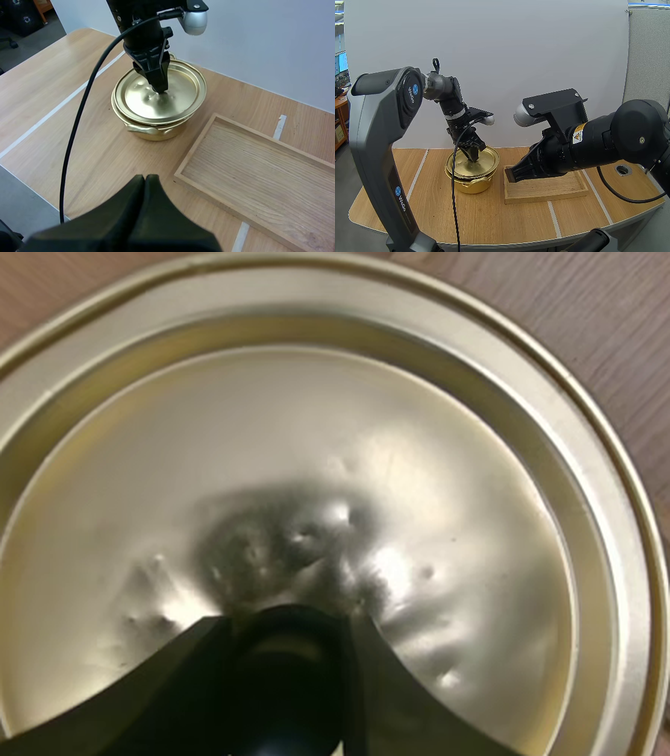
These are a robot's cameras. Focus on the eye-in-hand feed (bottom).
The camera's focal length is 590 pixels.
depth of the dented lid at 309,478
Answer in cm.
I'd say 12.9 cm.
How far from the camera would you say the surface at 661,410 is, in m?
Roughly 0.204 m from the viewpoint.
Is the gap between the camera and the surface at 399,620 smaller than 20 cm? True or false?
true
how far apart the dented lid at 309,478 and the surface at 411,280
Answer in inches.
Approximately 1.8 in.
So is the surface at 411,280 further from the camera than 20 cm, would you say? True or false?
false
